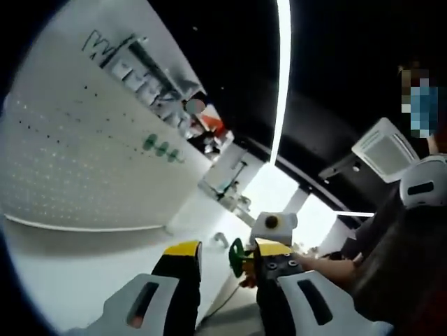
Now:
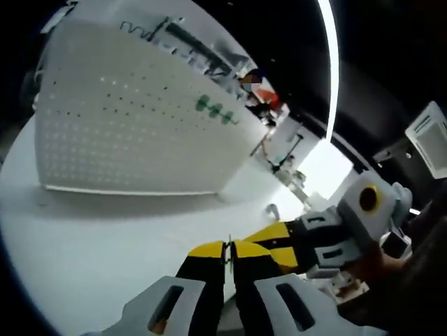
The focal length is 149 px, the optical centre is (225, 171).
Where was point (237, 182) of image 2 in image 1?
[183, 213]
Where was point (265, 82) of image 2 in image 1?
[211, 108]
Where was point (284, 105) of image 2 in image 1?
[229, 132]
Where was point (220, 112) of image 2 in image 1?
[166, 151]
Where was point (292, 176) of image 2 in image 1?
[237, 201]
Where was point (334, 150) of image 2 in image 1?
[279, 173]
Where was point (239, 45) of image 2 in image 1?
[193, 71]
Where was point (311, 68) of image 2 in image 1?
[259, 96]
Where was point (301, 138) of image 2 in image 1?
[245, 164]
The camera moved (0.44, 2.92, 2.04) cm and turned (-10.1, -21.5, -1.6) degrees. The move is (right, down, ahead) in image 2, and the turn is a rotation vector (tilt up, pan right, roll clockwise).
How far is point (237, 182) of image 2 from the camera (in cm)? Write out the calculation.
In image 1: (183, 213)
Lens distortion: small
Corrected for the turn = (183, 213) rotated by (10.1, 21.5, 1.6) degrees = (240, 184)
Parallax in x = 240 - 237 = 3 px, too small to triangulate
Estimated depth ~ 96.5 cm
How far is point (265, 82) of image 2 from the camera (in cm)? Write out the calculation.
In image 1: (211, 108)
Lens distortion: too large to triangulate
Estimated depth ~ 361.9 cm
